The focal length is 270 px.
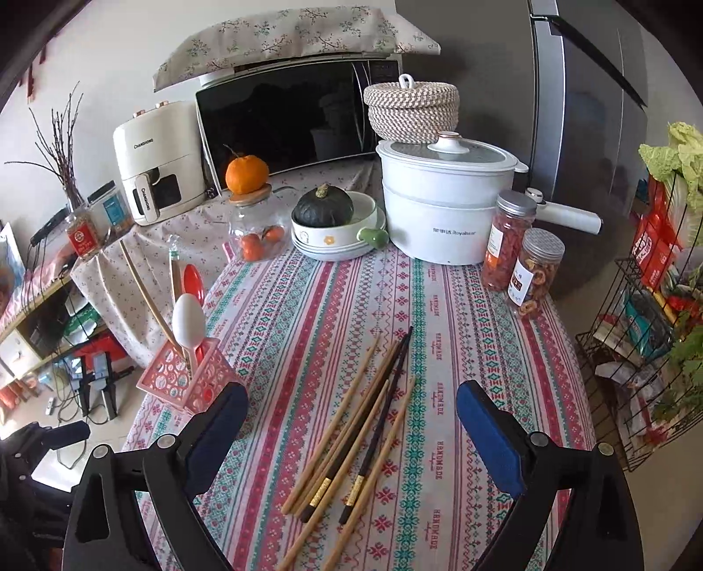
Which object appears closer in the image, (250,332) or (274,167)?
(250,332)

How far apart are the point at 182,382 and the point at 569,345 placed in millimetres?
497

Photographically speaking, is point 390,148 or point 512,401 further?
point 390,148

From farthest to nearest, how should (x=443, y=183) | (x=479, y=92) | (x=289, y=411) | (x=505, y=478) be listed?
1. (x=479, y=92)
2. (x=443, y=183)
3. (x=289, y=411)
4. (x=505, y=478)

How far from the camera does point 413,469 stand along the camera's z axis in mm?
221

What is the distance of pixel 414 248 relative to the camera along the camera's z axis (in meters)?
0.42

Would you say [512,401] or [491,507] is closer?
[491,507]

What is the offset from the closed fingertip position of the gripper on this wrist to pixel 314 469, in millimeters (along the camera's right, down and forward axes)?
(-39, 119, 99)

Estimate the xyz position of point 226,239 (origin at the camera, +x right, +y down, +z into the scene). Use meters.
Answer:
(-0.317, -0.175, 0.609)

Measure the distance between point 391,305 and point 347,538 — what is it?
0.971ft

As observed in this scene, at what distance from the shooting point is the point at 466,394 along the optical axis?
0.10 m

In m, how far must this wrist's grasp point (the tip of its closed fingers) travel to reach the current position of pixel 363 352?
0.20

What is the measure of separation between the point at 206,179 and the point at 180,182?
0.08 m

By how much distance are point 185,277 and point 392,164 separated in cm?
30.6

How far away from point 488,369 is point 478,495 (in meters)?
0.15

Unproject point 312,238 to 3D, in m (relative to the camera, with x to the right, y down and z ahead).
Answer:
(-0.065, -0.112, 0.416)

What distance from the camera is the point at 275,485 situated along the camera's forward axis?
0.715 feet

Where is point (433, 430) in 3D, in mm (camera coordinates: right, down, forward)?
(81, 123, 247)

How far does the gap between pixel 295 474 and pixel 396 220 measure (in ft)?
1.24

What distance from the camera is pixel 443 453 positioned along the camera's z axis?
0.744 ft

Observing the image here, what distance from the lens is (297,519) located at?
7.54 inches

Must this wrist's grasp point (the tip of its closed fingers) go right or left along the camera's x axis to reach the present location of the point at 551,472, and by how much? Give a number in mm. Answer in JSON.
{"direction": "right", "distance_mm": 54}

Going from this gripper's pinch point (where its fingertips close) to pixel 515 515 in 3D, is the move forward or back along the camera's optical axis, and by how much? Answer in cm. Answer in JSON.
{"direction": "back", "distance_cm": 8.9}

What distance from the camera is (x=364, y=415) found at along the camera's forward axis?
0.871 feet

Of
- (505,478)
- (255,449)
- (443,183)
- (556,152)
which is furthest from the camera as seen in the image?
(556,152)

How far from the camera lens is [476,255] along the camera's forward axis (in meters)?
0.39

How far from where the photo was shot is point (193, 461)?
0.06m
